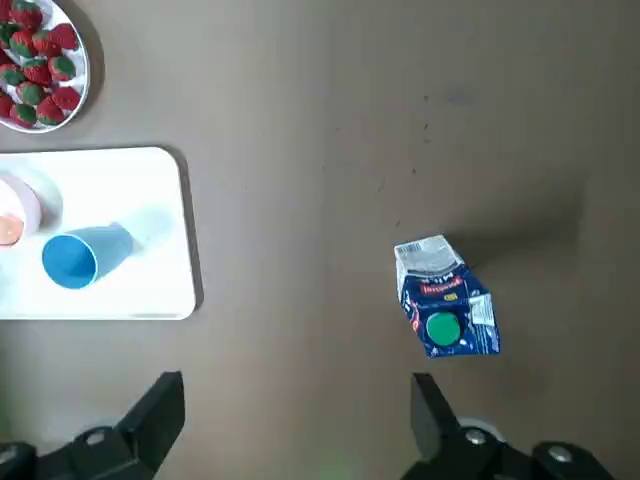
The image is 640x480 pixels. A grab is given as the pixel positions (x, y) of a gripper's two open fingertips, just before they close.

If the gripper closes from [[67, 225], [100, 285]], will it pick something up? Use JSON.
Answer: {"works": true}

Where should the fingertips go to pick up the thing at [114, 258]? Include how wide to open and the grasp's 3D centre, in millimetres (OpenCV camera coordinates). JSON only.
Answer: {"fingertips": [[67, 225], [101, 285]], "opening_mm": 90, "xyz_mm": [-320, 19, 519]}

